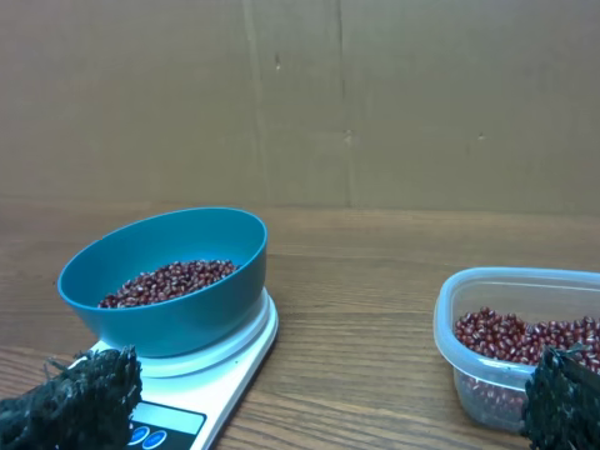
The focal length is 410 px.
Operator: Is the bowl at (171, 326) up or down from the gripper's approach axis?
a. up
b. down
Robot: b. down
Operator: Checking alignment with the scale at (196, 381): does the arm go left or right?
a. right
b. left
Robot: b. left
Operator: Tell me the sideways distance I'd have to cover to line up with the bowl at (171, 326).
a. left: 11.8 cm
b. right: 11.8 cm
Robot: a. left: 11.8 cm
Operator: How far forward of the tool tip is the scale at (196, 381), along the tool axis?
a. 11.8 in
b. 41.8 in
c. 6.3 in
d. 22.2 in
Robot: c. 6.3 in
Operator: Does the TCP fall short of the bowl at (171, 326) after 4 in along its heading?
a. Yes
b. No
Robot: a. Yes
